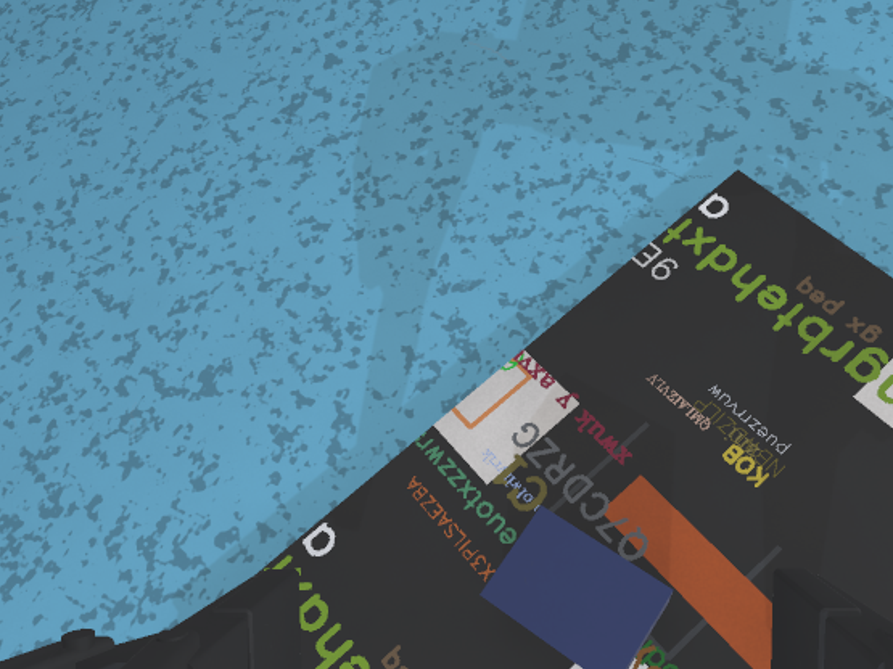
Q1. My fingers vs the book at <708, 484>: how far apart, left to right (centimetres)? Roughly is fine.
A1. 4 right

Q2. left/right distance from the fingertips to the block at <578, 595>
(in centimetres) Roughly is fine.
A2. 1 right

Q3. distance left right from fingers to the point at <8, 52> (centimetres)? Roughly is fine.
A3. 23 left

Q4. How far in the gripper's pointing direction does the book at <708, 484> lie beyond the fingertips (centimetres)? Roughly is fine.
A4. 3

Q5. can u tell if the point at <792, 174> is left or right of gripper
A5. right

